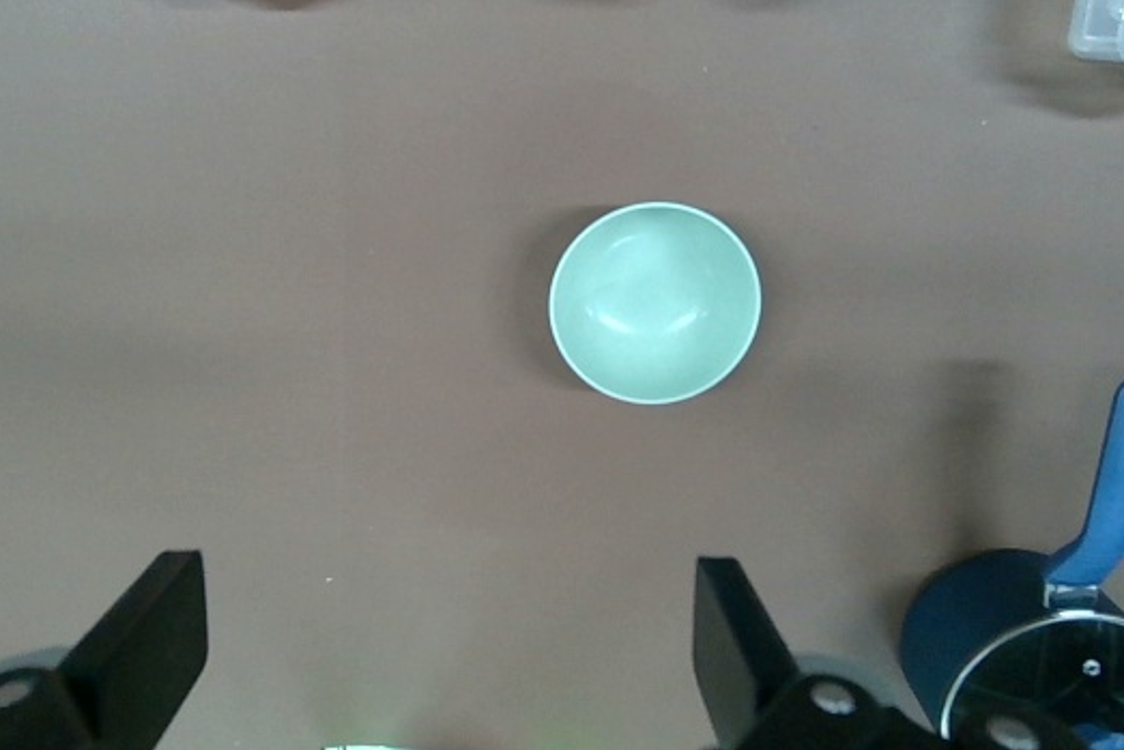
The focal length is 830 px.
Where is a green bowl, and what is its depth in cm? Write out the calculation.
Pixel: (652, 304)
Opposite edges: (549, 304), (761, 304)
Apparent span = 761 - 549 = 212 px
True span ≈ 13.8 cm
Distance from the camera = focal length × true span / apparent span = 830 × 13.8 / 212 = 54.0 cm
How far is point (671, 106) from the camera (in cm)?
55.4
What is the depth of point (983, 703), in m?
0.550
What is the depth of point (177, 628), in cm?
13.7
